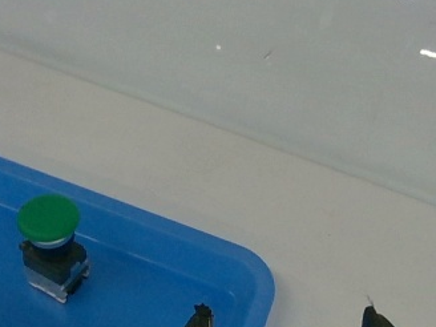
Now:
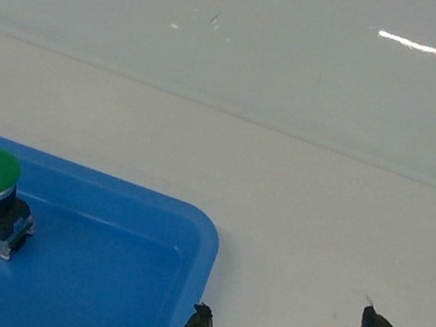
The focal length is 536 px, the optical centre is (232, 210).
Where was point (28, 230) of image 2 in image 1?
[84, 273]
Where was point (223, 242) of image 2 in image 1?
[279, 286]
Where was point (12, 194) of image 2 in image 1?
[70, 241]
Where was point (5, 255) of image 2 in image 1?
[62, 299]
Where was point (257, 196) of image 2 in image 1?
[312, 236]
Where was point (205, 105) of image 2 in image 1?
[257, 141]
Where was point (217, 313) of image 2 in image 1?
out of view
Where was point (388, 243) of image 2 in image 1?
out of view
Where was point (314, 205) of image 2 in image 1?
[371, 245]
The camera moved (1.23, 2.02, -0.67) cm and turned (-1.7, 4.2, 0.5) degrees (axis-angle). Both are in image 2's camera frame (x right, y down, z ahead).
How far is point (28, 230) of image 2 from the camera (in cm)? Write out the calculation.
Same point in image 1: (84, 273)
Lens distortion: small
Corrected for the turn = (84, 273) rotated by (1.7, -4.2, -0.5) degrees = (42, 260)
Parallax in y = 260 − 230 = 30 px
Pixels from centre = 260 − 210 = 50 px
Depth = (focal length × move down − pixels from centre × move ahead) / parallax = (536 × 2.02 − 50 × (-0.67)) / 30 = (1082.72 − (-33.5)) / 30 = 1116.22 / 30 = 37.2 cm
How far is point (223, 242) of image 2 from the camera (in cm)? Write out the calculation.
Same point in image 1: (279, 286)
Lens distortion: small
Corrected for the turn = (279, 286) rotated by (1.7, -4.2, -0.5) degrees = (240, 269)
Parallax in y = 269 − 242 = 27 px
Pixels from centre = 269 − 210 = 59 px
Depth = (focal length × move down − pixels from centre × move ahead) / parallax = (536 × 2.02 − 59 × (-0.67)) / 27 = (1082.72 − (-39.53)) / 27 = 1122.25 / 27 = 41.6 cm
